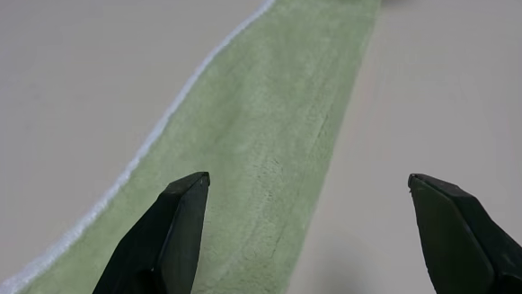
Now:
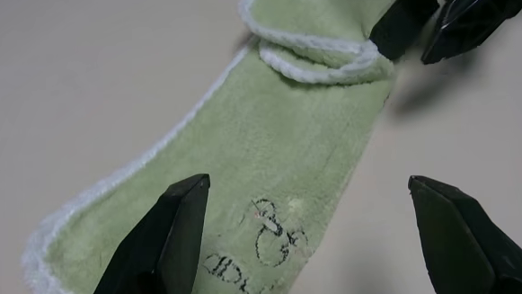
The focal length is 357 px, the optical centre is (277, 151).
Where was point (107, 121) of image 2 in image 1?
[34, 165]
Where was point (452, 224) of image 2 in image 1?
on the gripper
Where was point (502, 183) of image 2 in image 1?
hidden
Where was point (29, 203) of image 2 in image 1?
out of view
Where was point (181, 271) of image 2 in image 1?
on the gripper
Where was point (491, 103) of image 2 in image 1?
[442, 156]
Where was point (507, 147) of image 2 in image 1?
hidden
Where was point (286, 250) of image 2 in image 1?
out of view
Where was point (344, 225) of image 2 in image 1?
out of view
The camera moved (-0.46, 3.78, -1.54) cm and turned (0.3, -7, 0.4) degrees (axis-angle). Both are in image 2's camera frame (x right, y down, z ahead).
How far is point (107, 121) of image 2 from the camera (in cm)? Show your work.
Match in image 1: (34, 165)
Lens distortion: small
With the camera's turn undone = (34, 165) rotated by (-0.3, 7, -0.4) degrees = (93, 167)
Shift in y = 167 - 121 = 46 px
Pixels from centre = 167 - 151 = 16 px
Depth = (focal length * move down - pixels from centre * move ahead) / shift = (357 * 3.78 - 16 * (-1.54)) / 46 = (1349.46 - (-24.64)) / 46 = 1374.1 / 46 = 29.9 cm
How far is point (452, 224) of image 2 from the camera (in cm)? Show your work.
Match in image 1: it moves with the camera, so can't triangulate
Depth ~ 9.6 cm
